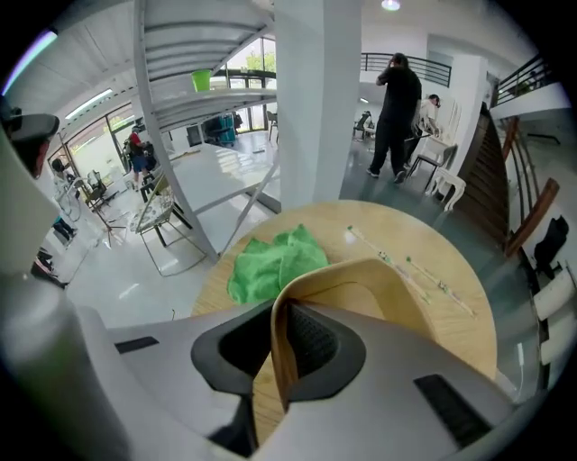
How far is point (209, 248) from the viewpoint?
616 millimetres

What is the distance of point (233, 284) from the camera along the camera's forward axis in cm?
18.7

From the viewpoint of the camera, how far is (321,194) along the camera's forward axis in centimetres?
58.9

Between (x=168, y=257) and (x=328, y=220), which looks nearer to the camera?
(x=328, y=220)

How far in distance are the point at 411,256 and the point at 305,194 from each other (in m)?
0.46

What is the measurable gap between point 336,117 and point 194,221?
2.220ft

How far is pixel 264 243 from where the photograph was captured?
257 millimetres

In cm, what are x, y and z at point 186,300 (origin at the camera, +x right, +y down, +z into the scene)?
(-76.8, 52.7, 82.7)

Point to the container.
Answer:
(358, 267)

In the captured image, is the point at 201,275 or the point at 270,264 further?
the point at 201,275

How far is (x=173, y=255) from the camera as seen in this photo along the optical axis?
1.08 m

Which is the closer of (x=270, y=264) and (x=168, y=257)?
(x=270, y=264)

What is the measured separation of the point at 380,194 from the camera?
144.2cm

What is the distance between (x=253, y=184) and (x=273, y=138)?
11.347 ft

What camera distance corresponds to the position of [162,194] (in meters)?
0.90

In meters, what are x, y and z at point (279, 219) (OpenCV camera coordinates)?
(-0.018, -0.027, 0.313)

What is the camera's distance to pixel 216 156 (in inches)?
41.87

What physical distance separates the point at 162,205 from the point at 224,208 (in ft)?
2.12
